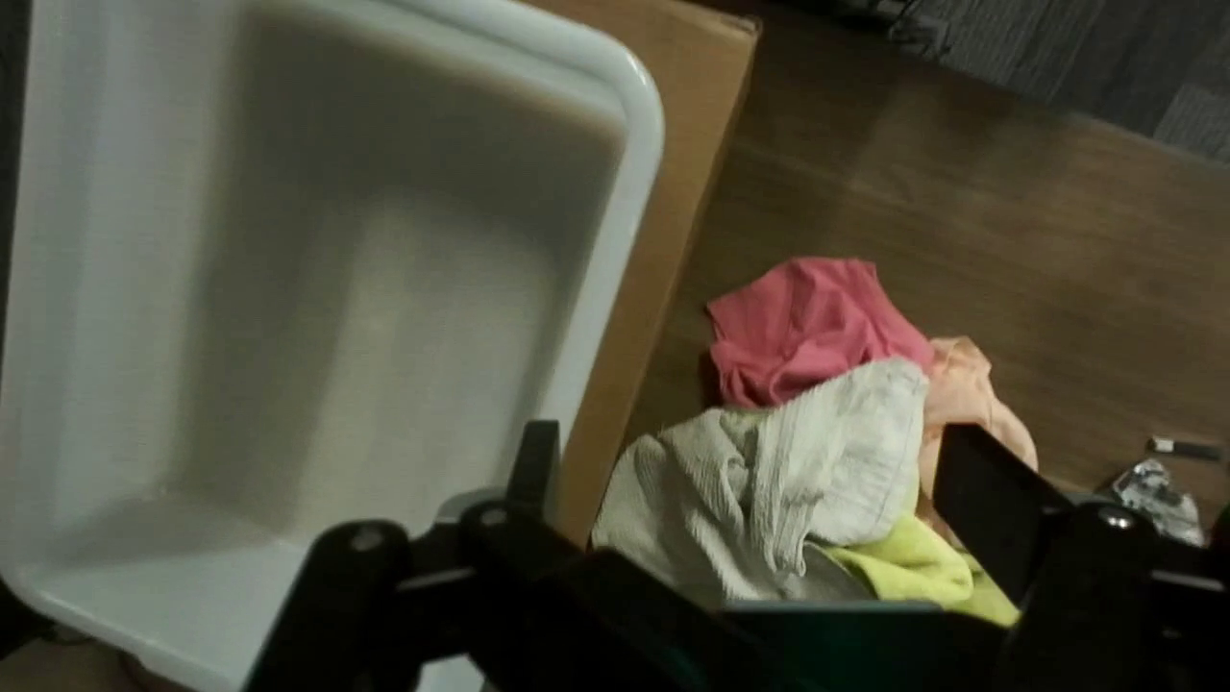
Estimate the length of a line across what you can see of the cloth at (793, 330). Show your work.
True size ~ 15.9 cm
Edge pixels: (710, 349), (894, 307)
Size in the image = sqrt((894 - 710)**2 + (349 - 307)**2) = 189 px
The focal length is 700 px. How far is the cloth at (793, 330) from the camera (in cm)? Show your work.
Distance from the camera = focal length * true size / size in the image = 700 * 15.9 / 189 = 58.9 cm
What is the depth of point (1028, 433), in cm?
62.2
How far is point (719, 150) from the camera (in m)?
0.357
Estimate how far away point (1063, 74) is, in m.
1.192
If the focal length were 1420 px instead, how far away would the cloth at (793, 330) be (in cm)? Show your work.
Distance from the camera = focal length * true size / size in the image = 1420 * 15.9 / 189 = 119.5 cm
